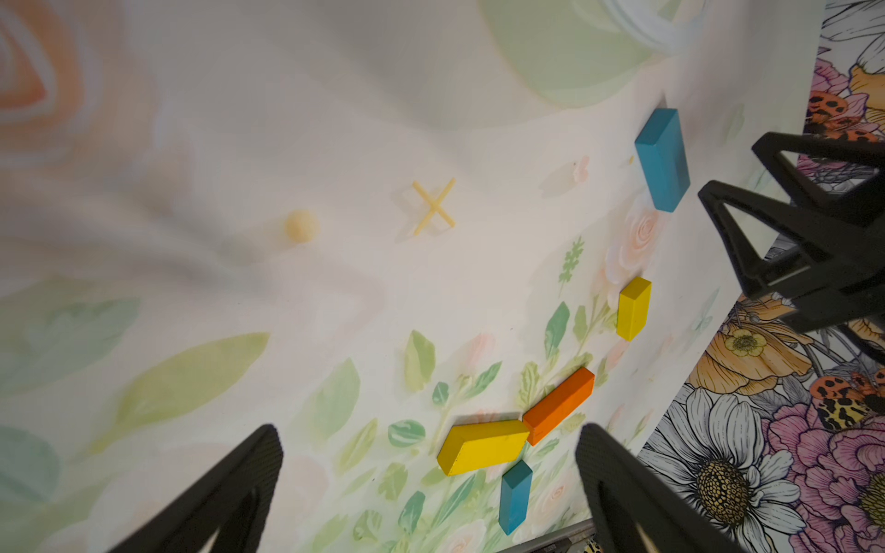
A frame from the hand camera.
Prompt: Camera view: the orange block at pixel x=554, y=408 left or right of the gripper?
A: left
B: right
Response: B

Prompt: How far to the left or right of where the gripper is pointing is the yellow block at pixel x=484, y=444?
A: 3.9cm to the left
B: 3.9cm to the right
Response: B

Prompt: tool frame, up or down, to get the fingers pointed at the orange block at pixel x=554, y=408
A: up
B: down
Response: B

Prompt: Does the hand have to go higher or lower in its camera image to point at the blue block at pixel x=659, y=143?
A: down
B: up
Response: B

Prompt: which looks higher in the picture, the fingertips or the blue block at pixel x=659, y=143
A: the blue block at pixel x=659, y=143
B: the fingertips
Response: A

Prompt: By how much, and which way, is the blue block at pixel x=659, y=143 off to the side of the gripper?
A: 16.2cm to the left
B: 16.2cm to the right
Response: B

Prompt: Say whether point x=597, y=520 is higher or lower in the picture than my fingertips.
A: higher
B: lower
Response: B

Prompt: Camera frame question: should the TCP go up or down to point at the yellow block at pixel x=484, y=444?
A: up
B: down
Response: B

